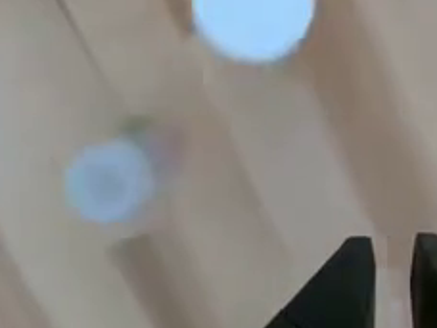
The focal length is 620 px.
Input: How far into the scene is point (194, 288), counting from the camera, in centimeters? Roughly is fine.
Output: 34 centimeters
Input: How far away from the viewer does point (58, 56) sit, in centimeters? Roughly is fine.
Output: 32 centimeters
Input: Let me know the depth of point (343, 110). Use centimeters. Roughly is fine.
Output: 30 centimeters
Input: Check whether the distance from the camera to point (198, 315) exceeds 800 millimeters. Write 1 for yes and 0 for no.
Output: 0
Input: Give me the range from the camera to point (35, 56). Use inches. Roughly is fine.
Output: 13 inches
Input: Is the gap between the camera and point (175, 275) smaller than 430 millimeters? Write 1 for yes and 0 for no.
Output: 1
